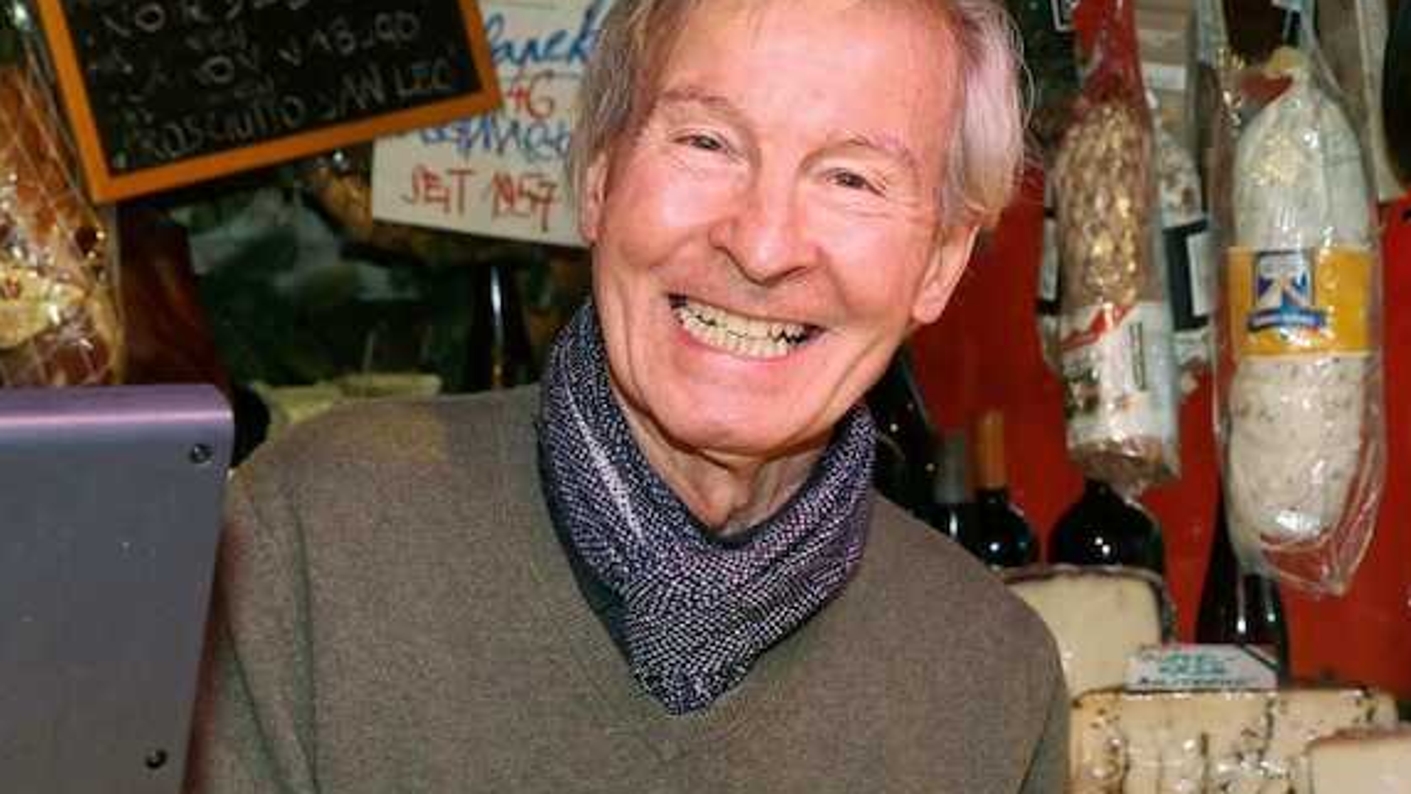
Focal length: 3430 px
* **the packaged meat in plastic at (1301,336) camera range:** 6.6 ft
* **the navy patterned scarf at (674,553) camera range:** 5.5 ft
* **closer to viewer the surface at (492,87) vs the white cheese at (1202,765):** the white cheese at (1202,765)
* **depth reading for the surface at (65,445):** 3.7 ft
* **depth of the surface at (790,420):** 5.6 ft
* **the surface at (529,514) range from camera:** 5.7 ft
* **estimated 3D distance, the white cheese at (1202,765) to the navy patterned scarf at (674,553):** 1.7 ft
